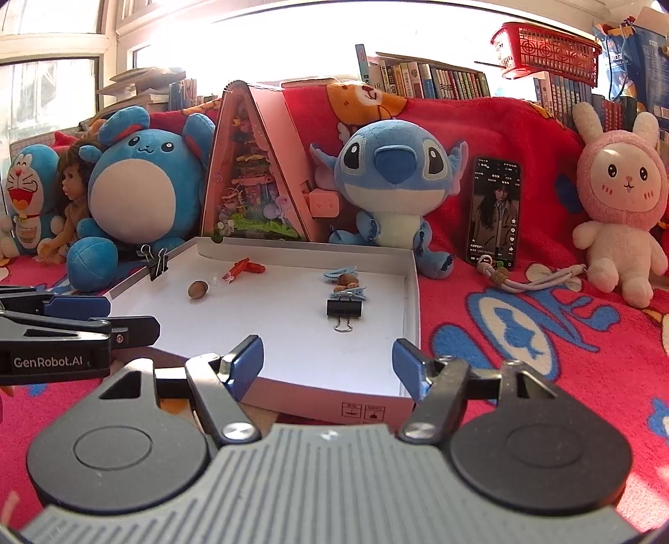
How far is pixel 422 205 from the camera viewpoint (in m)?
0.358

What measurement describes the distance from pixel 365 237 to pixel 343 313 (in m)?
0.120

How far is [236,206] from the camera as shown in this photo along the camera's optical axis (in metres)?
0.415

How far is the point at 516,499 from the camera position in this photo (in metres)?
0.033

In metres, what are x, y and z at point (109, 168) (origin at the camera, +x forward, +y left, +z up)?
(0.348, 0.317, 0.140)

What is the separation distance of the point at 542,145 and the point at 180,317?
54.0 cm

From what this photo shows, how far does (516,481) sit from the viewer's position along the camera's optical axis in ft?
0.119

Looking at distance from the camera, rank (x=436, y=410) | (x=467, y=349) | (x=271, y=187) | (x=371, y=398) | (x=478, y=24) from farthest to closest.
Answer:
(x=478, y=24), (x=271, y=187), (x=467, y=349), (x=371, y=398), (x=436, y=410)

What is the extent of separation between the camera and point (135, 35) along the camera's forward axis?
1.925ft

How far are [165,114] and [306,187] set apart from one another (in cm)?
26.9

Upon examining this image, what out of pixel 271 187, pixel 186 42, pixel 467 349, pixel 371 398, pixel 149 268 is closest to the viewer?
pixel 371 398

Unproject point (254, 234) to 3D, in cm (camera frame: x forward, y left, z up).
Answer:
(41.1, 10.4, 4.4)

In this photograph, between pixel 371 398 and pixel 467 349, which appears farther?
pixel 467 349

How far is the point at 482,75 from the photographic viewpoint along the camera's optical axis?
0.411m

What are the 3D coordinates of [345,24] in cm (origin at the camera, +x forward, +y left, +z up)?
(54.0, -3.2, 53.8)

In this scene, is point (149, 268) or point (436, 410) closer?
point (436, 410)

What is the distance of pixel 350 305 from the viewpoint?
29.0 centimetres

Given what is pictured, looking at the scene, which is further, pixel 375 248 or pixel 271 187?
pixel 271 187

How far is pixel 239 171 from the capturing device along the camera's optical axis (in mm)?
397

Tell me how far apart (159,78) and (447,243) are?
0.603m

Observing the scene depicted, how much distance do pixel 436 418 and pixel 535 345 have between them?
0.248 meters

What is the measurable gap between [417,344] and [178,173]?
0.374m

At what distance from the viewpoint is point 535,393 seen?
0.070 m
